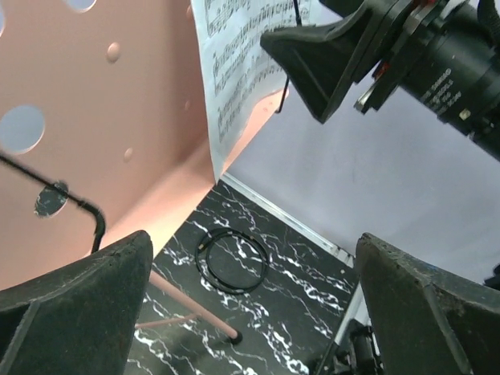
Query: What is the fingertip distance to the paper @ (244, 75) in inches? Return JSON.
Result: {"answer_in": 6.9}
